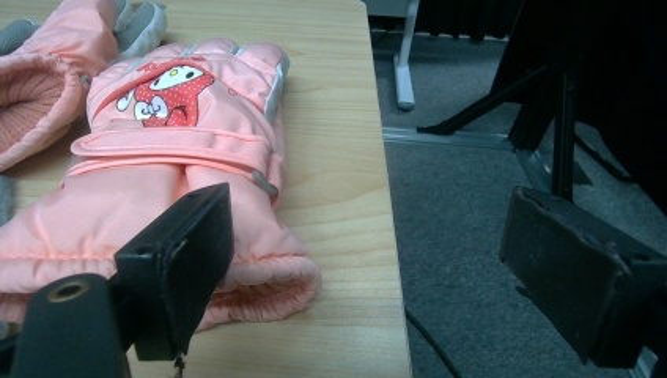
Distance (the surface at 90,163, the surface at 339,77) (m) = 0.197
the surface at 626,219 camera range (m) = 1.005
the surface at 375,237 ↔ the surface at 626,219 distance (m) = 1.207
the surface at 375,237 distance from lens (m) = 0.155
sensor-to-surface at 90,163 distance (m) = 0.109
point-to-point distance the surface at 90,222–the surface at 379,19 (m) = 2.068
